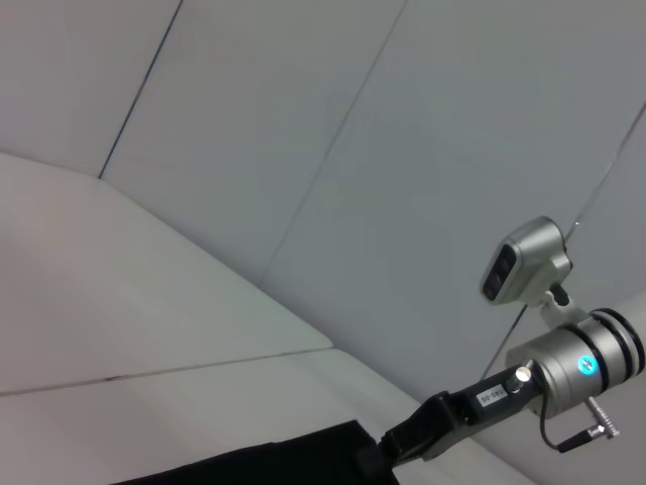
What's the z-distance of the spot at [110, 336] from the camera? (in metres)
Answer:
Maybe 0.57 metres.
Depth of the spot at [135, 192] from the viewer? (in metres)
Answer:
Looks like 1.08 metres.
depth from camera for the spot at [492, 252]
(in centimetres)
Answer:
It's 83 centimetres away.
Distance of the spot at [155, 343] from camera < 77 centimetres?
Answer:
yes
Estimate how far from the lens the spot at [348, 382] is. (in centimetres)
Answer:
The spot at [348, 382] sits about 77 centimetres away.
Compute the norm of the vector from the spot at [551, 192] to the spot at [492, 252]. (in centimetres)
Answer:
roughly 11 centimetres
